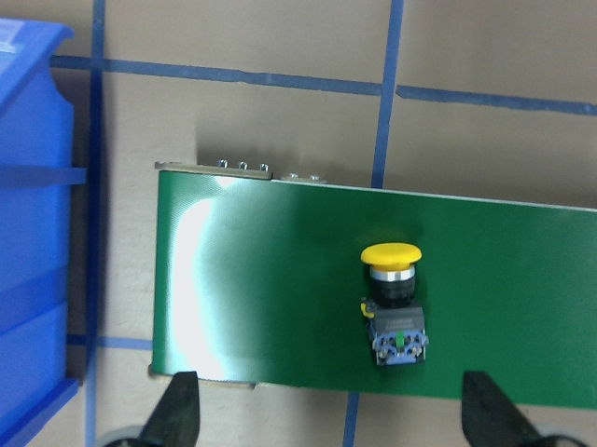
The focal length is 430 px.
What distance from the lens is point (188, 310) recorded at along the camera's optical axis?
31.3cm

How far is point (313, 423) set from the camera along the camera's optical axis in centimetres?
39.8

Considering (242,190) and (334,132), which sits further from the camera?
(334,132)

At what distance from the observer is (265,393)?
0.394 meters

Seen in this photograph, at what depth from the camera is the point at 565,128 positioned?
36.1cm

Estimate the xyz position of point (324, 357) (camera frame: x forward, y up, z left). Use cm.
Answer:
(31.7, -9.7, -1.7)

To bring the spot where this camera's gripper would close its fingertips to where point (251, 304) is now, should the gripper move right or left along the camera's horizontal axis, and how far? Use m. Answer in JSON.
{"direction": "left", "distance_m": 0.048}

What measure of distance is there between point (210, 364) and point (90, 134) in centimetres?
21.4

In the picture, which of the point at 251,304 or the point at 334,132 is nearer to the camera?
the point at 251,304

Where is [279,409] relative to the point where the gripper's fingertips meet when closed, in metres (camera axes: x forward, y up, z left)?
(0.236, -0.112, 0.032)

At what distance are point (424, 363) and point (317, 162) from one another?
0.587 ft

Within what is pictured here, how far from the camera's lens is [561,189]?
0.367 m

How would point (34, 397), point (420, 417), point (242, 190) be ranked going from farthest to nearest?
point (420, 417) → point (34, 397) → point (242, 190)

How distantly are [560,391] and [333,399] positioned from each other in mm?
183

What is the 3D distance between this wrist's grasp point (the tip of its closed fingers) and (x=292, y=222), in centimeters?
15.7

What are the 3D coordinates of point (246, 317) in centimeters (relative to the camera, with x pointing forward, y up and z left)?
(31.4, -6.7, 3.9)

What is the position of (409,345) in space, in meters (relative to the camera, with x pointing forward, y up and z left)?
(0.294, -0.082, -0.074)

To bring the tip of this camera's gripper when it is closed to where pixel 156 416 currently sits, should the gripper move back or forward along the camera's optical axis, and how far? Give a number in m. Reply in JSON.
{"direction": "back", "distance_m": 0.044}

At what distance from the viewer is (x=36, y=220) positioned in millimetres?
318

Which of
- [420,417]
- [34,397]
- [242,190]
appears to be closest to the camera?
[242,190]

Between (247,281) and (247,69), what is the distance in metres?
0.174

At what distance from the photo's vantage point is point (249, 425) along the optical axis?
0.399 meters

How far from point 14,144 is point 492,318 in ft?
1.137

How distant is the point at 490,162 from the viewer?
1.195ft

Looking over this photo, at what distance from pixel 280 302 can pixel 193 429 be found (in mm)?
175

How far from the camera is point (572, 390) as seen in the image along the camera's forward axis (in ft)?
1.043

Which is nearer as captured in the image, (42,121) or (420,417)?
(42,121)
